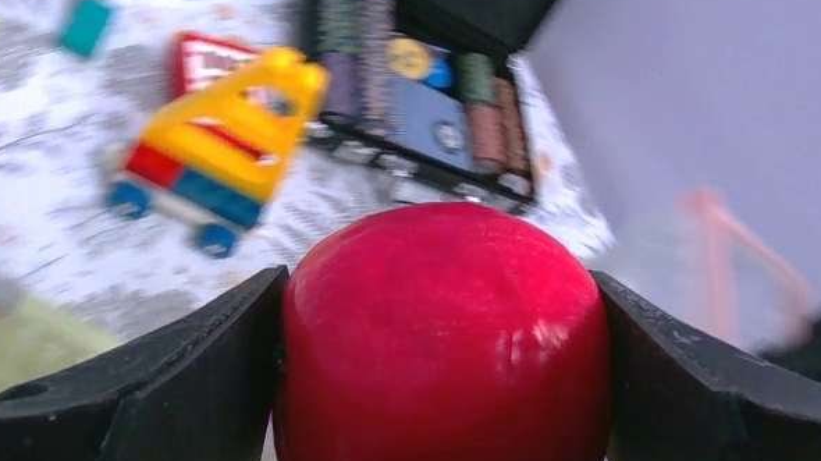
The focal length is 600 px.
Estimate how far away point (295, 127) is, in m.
0.358
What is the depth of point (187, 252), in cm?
42.6
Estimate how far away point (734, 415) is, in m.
0.072
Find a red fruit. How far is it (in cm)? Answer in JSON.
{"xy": [441, 397], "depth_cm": 9.7}
